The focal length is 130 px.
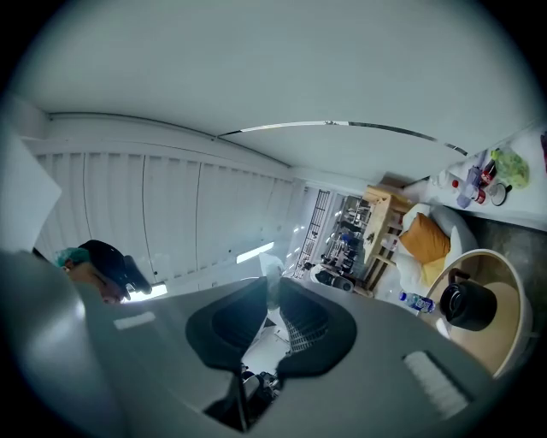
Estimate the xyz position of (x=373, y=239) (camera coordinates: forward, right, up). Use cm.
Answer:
(129.0, 116.4, -31.3)

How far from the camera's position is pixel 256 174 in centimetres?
250.0

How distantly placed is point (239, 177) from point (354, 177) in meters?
2.028

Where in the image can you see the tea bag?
[271,272]

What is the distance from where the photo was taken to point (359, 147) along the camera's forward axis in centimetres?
80.5

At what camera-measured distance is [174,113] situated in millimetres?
691

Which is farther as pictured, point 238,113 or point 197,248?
point 197,248

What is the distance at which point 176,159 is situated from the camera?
132.9cm

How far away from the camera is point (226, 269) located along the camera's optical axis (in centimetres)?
260.7

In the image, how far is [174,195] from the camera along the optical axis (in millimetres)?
1442

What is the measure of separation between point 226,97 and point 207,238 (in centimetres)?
203.9

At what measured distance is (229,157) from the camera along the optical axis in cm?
168.8

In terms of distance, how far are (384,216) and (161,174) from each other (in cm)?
260.1

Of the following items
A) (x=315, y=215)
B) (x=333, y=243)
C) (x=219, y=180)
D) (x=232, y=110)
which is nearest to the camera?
(x=232, y=110)

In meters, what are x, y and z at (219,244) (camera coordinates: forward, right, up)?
(2.278, -1.040, -0.578)

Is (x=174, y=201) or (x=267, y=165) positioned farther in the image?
(x=267, y=165)

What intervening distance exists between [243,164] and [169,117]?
127.5 cm

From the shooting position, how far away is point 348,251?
5647 millimetres
